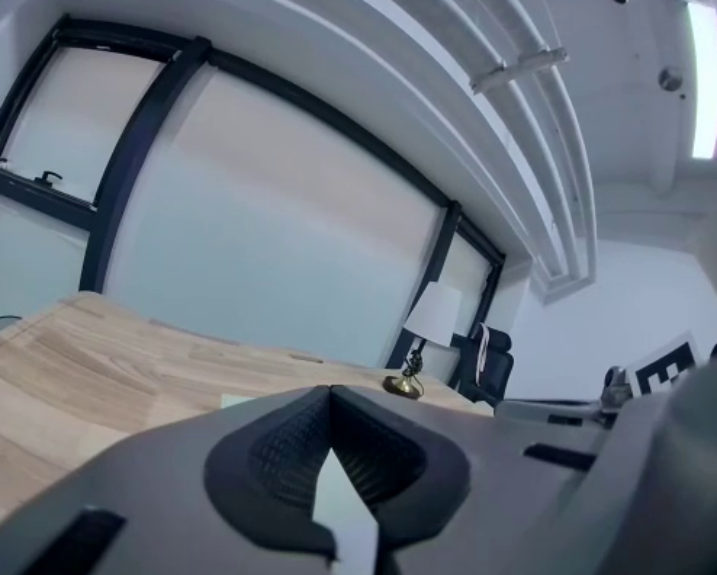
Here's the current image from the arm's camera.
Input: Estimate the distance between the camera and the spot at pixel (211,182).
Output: ~69.3 cm
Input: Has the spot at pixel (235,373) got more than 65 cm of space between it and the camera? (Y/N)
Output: N
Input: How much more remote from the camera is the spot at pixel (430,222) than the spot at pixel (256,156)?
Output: ~57.8 cm
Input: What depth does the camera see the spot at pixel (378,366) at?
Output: ~135.1 cm
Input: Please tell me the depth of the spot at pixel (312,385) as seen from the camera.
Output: ~51.1 cm
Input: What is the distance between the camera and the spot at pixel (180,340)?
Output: ~39.8 cm
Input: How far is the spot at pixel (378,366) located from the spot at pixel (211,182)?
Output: ~132.8 cm
